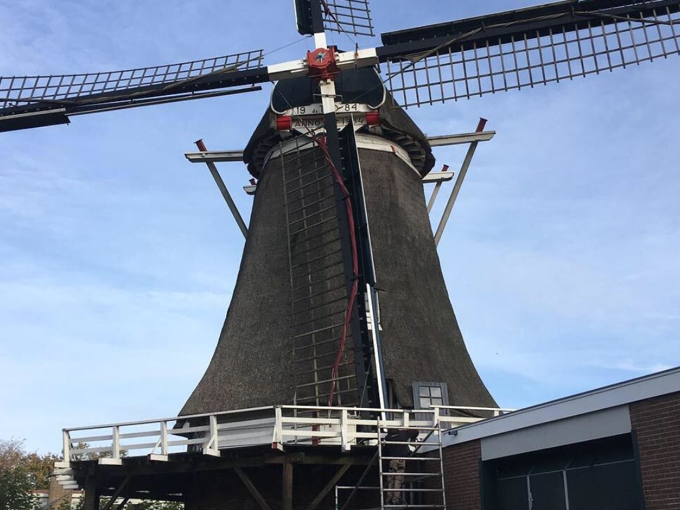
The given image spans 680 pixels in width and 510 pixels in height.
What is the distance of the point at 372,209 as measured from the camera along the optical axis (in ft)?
55.1

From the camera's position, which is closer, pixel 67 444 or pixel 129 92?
pixel 67 444

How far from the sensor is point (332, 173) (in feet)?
50.1

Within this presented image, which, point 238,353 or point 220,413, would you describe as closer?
point 220,413

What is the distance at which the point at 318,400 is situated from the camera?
14.3 meters

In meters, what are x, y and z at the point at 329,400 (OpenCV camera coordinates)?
(-0.17, 2.40, 13.79)

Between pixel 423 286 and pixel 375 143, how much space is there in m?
3.18

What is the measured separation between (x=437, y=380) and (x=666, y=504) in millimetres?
6636

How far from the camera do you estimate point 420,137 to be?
18.0 m

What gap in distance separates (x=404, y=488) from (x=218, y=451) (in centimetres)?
296

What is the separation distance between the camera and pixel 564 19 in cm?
1512

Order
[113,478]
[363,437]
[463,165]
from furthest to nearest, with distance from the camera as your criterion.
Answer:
1. [463,165]
2. [113,478]
3. [363,437]

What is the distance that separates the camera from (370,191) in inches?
669

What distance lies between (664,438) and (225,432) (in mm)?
7892

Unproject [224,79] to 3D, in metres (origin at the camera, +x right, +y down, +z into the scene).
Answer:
(-2.29, -3.48, 16.64)

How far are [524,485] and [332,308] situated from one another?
17.5 ft

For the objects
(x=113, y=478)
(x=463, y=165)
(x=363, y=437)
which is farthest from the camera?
(x=463, y=165)

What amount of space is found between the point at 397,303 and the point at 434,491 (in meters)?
4.28

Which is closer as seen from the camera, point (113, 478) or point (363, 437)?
point (363, 437)

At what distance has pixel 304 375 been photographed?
14.7 metres

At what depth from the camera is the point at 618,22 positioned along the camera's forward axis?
1513 centimetres

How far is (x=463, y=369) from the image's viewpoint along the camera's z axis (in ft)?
52.4

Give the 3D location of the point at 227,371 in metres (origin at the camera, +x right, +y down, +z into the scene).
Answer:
(-2.07, 2.14, 15.45)
